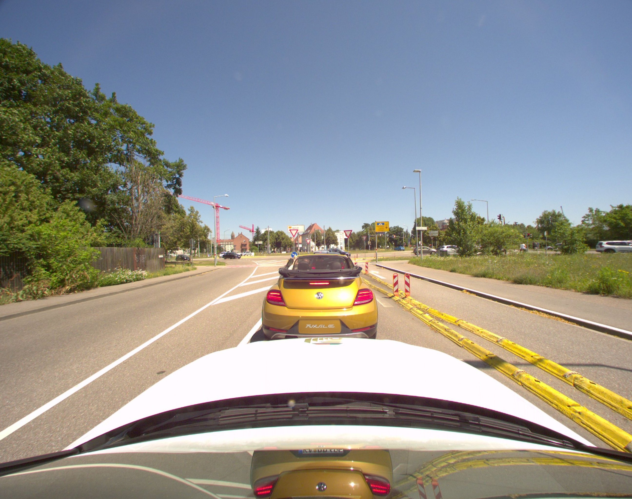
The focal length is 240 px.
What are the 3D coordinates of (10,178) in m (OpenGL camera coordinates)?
(-14.09, 3.14, -10.75)

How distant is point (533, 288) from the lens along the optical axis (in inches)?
298

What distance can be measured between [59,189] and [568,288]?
2549 centimetres

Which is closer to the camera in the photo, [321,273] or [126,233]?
[321,273]

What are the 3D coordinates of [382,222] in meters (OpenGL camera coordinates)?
(6.73, 2.70, -25.64)

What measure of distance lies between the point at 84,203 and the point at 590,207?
76.5 meters

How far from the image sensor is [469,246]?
22.9 metres

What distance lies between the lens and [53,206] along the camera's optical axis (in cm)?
1306

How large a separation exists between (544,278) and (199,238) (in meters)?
40.6

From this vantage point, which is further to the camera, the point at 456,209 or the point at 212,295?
the point at 456,209

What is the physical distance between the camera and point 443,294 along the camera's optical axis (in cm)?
774

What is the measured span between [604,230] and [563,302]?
64.8 metres

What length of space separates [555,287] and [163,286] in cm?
1605

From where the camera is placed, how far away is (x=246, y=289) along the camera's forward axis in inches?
379

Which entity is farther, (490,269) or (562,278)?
(490,269)

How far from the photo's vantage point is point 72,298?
879cm

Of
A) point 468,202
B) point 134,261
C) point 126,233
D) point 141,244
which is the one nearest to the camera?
point 134,261

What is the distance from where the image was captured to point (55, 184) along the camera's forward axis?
14.4 m

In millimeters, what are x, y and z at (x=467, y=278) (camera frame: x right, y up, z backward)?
(6410, -1319, -10278)

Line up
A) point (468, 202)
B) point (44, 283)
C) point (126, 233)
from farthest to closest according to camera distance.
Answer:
point (468, 202)
point (126, 233)
point (44, 283)

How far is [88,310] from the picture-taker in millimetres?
6980

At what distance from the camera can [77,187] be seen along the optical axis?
1472 centimetres

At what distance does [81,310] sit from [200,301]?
330 cm
